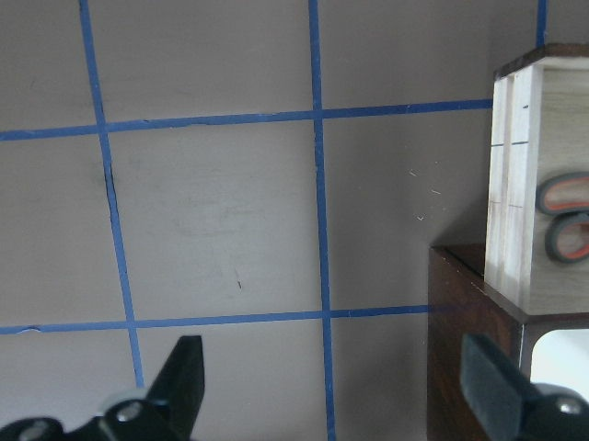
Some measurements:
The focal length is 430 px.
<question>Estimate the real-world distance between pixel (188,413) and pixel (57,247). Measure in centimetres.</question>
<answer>Approx. 45.4 centimetres</answer>
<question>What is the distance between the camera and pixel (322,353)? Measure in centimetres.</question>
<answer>Approx. 52.5 centimetres</answer>
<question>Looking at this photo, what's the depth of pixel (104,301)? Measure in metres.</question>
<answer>Approx. 0.516 metres</answer>
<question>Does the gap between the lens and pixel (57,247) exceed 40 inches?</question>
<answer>No</answer>
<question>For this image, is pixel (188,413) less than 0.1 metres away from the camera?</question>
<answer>No</answer>
